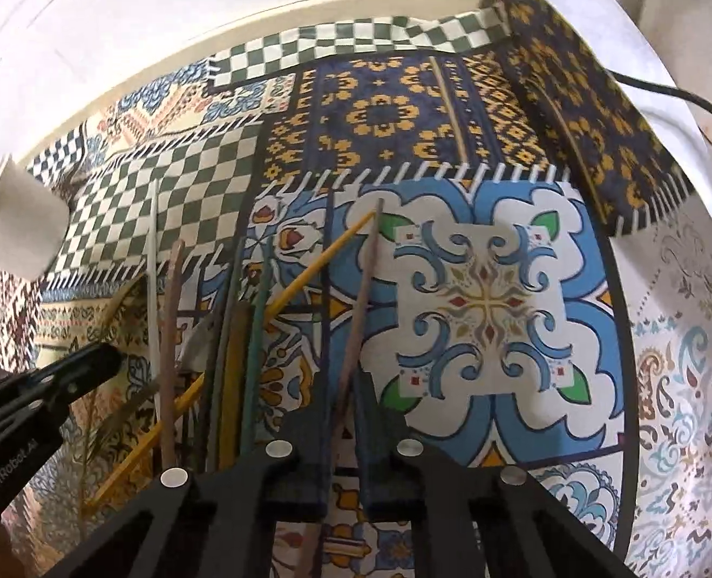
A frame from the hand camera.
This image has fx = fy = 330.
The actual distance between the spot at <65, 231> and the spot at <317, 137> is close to 0.234 m.
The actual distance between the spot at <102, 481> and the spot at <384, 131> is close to 0.262 m.
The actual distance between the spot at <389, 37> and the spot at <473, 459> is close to 0.280 m.
